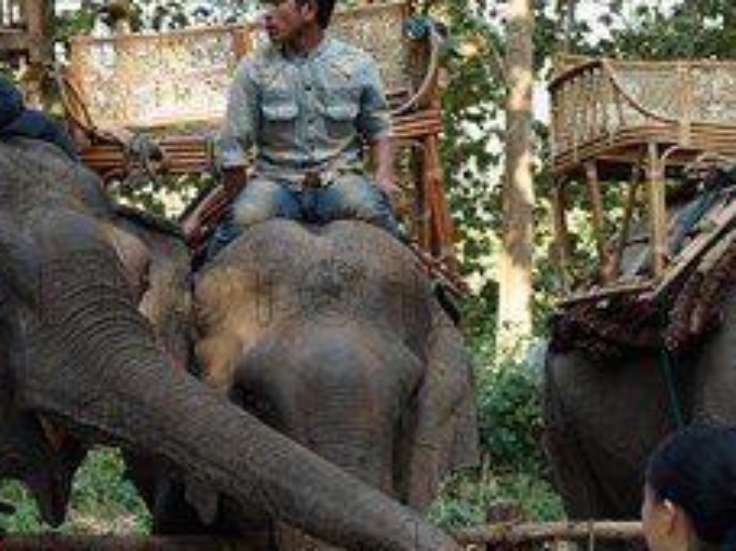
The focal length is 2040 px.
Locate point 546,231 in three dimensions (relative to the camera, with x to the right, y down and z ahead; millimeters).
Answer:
(2260, -551, 25967)

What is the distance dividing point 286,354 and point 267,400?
0.48ft

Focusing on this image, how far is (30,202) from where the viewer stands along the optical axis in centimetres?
590

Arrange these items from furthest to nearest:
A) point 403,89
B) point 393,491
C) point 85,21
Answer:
point 85,21 → point 403,89 → point 393,491

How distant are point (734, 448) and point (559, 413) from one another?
256 inches

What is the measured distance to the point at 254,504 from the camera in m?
5.04

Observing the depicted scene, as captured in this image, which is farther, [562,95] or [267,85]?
[562,95]

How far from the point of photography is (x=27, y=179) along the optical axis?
6009mm

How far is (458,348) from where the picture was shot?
22.4 ft

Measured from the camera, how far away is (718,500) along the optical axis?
136 inches

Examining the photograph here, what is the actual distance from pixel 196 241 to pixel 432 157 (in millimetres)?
1959

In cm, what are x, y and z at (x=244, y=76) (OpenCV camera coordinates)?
(-44, -70, 725)

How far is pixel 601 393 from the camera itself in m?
9.44

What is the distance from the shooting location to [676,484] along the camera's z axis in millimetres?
3491

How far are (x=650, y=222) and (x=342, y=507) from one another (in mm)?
4796

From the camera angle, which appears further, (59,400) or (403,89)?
(403,89)

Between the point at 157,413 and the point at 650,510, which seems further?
the point at 157,413

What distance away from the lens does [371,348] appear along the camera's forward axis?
236 inches

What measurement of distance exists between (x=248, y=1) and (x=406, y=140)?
15.3 m

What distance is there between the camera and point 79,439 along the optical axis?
5772 millimetres

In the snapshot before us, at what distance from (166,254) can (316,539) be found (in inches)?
51.9

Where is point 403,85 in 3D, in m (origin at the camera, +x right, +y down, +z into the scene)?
(0.16, -0.83, 9.06)

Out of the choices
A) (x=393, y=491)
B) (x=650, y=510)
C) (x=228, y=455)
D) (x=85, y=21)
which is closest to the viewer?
(x=650, y=510)
